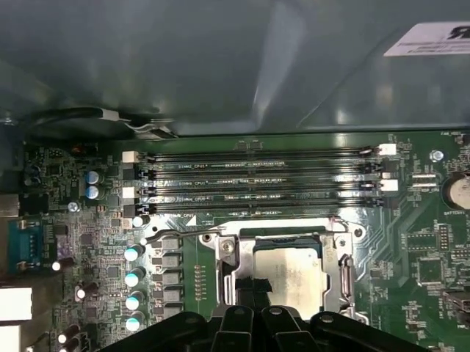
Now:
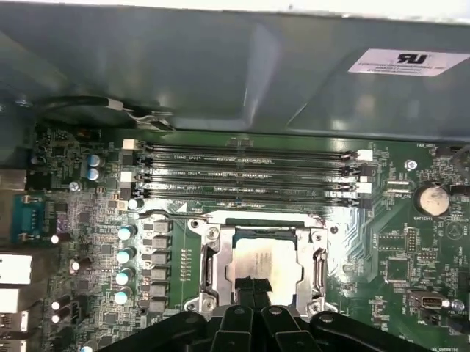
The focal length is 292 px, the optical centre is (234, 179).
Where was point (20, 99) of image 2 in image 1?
[4, 117]
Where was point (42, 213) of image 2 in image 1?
[40, 237]
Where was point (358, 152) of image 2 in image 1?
[380, 146]
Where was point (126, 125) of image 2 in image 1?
[124, 135]
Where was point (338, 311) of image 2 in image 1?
[369, 320]
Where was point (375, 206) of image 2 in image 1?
[401, 203]
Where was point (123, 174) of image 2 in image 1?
[124, 189]
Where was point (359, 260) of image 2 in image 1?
[388, 264]
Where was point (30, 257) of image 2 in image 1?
[30, 289]
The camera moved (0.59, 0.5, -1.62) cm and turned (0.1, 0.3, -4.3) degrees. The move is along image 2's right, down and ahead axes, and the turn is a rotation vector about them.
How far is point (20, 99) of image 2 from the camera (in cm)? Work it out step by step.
In image 1: (4, 117)
Lens distortion: small
With the camera's turn undone = (4, 117) rotated by (-0.1, -0.3, 4.3) degrees = (7, 100)
Shift in x = 7 − 20 = -13 px
Pixels from centre = 7 − 234 = -227 px
Depth = (focal length × move right − pixels from centre × move ahead) / shift = (292 × 0.59 − (-227) × (-1.62)) / (-13) = (172.28 − 367.74) / (-13) = -195.46 / (-13) = 15.0 cm
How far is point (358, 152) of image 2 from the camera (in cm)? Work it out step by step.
In image 1: (380, 146)
Lens distortion: small
With the camera's turn undone = (380, 146) rotated by (-0.1, -0.3, 4.3) degrees = (380, 158)
Shift in x = 380 − 358 = 22 px
Pixels from centre = 380 − 234 = 146 px
Depth = (focal length × move right − pixels from centre × move ahead) / shift = (292 × 0.59 − 146 × (-1.62)) / 22 = (172.28 − (-236.52)) / 22 = 408.8 / 22 = 18.6 cm
